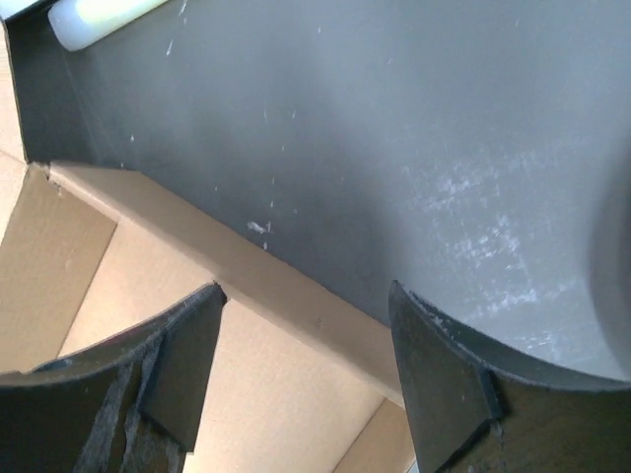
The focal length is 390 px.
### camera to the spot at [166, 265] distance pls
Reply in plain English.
The image puts the spot at [166, 265] at a depth of 21.7 cm.

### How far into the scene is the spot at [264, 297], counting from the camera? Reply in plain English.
The z-distance from the camera to the spot at [264, 297] is 15.2 cm.

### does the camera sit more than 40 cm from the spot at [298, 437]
No

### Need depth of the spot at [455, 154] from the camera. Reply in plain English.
The distance between the lens and the spot at [455, 154] is 18.4 cm.

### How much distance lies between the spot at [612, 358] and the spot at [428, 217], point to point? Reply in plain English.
The distance separating the spot at [612, 358] and the spot at [428, 217] is roughly 11.1 cm.

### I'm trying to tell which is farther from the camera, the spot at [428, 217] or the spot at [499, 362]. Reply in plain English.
Of the spot at [428, 217] and the spot at [499, 362], the one sitting further away is the spot at [428, 217].

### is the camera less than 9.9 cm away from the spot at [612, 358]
No

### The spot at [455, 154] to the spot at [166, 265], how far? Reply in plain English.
The actual distance between the spot at [455, 154] and the spot at [166, 265] is close to 16.4 cm.

